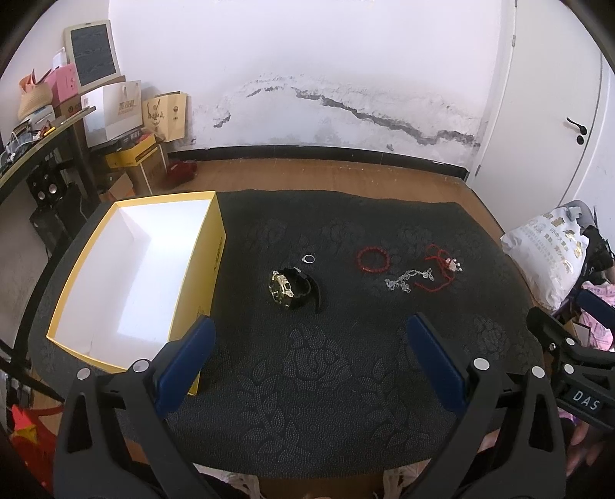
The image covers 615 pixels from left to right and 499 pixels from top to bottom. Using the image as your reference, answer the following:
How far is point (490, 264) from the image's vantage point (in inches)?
17.17

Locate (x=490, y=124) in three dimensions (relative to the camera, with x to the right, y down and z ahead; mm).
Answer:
(1388, -948, 1198)

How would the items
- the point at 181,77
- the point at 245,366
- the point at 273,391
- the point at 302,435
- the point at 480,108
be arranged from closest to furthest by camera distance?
the point at 302,435, the point at 273,391, the point at 245,366, the point at 181,77, the point at 480,108

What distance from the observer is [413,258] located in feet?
1.436

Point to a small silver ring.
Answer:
(308, 259)

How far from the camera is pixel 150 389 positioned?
0.056 m

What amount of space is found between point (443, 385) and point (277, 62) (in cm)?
162.8

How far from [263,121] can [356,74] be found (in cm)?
70.5

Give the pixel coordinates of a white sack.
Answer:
(546, 261)

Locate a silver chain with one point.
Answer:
(404, 278)

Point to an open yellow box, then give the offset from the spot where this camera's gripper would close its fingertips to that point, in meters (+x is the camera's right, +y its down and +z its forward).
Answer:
[215, 269], offset (-0.156, 0.000, 0.245)

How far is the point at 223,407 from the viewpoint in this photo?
0.242m

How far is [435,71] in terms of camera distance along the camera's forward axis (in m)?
1.086

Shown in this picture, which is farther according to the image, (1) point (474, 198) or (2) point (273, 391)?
(1) point (474, 198)

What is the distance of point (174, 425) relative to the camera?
0.209 metres

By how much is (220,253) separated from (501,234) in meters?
1.711

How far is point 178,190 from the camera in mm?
1335

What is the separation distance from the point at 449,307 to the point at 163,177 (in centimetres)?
168.4

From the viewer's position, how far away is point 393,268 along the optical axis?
418 mm

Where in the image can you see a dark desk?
(39,150)

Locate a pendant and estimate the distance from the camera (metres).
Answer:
[452,264], 0.430 metres

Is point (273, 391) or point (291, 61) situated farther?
point (291, 61)

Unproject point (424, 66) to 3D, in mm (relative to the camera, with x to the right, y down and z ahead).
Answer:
(778, -1224, 1077)
